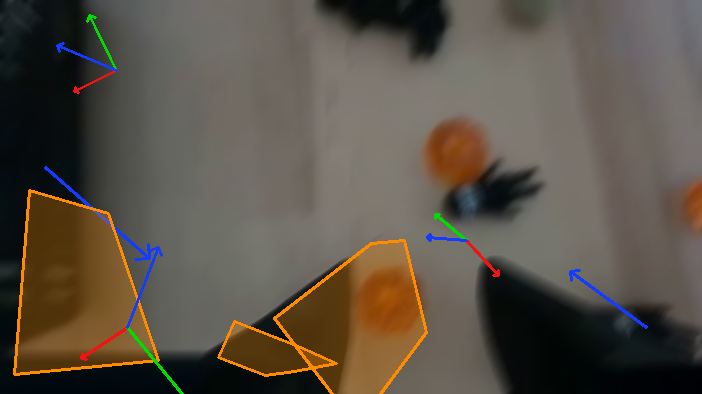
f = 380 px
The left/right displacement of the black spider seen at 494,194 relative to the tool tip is 0.03 m to the right.
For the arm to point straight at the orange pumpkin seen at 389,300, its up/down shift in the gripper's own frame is 0.02 m down.
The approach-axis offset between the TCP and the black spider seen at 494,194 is 0.03 m.
